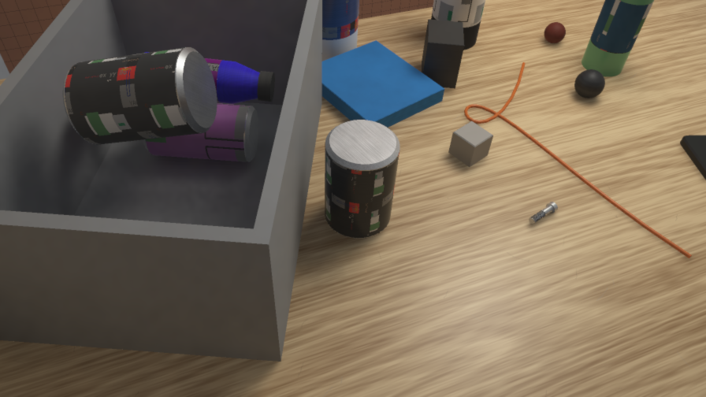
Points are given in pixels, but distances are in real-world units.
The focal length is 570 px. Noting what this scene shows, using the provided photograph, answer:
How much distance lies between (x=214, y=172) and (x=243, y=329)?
0.818 ft

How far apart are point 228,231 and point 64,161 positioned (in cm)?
29.3

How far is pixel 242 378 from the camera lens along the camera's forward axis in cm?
50.0

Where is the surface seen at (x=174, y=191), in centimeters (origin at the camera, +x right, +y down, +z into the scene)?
(-20.3, -0.9, 64.5)

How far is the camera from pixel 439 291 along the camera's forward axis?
57.2 centimetres

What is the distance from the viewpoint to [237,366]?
50.7 centimetres

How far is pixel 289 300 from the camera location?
0.55 meters

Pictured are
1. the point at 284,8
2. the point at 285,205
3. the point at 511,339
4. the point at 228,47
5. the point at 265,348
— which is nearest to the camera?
the point at 285,205

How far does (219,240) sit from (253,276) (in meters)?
0.04

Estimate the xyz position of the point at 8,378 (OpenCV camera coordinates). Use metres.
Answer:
(-0.298, 0.156, 0.490)

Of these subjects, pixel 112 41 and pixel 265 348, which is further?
pixel 112 41

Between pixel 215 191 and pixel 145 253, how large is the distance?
0.814 ft

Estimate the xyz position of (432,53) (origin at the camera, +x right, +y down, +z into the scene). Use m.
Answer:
(0.108, -0.198, 0.770)

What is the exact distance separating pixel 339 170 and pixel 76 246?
0.24 metres

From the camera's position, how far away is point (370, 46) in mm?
834

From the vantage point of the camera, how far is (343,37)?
81.2 centimetres

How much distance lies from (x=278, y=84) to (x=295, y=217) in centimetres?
26.1

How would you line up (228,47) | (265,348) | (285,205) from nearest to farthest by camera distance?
(285,205) → (265,348) → (228,47)

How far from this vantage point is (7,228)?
0.39 metres

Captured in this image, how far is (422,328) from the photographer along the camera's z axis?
1.776ft

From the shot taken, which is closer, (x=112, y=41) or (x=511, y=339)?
(x=511, y=339)

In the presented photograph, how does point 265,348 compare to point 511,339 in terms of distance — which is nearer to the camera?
point 265,348

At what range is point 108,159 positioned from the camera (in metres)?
0.68
